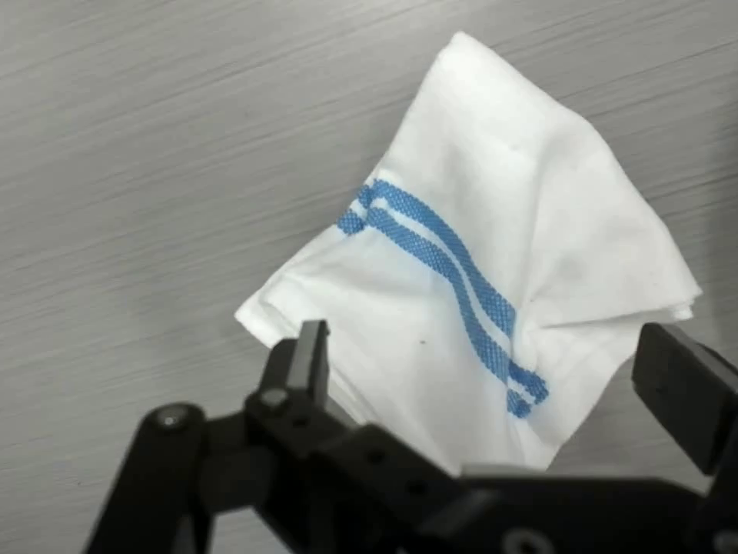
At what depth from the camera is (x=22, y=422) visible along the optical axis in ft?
1.058

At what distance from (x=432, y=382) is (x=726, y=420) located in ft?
0.451

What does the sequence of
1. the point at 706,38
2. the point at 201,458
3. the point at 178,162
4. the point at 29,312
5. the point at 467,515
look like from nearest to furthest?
the point at 467,515 → the point at 201,458 → the point at 706,38 → the point at 178,162 → the point at 29,312

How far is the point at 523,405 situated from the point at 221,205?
170 millimetres

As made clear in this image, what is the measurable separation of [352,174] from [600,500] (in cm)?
19.3

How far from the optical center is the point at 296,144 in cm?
25.9

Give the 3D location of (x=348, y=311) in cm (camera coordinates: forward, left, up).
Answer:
(25.4, 0.9, -1.5)

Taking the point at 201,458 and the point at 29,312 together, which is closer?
the point at 201,458

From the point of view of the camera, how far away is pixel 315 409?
0.112 meters

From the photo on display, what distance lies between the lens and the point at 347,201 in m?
0.263

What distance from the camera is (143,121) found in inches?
10.42

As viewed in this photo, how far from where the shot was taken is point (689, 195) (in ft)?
0.797

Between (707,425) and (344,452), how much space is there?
0.090 meters

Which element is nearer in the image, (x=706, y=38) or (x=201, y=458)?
(x=201, y=458)

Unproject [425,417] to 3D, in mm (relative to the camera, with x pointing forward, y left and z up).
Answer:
(256, -26, -64)

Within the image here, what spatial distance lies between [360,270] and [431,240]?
3.4 cm

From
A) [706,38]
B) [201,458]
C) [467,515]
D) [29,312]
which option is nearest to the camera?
[467,515]

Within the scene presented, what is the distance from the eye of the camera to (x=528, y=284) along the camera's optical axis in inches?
9.20

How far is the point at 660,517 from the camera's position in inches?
3.46

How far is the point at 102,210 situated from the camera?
28.0 cm

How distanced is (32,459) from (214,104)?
234mm

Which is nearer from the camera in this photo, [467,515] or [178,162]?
[467,515]

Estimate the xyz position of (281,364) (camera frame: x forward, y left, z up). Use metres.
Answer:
(0.135, 0.021, -0.021)
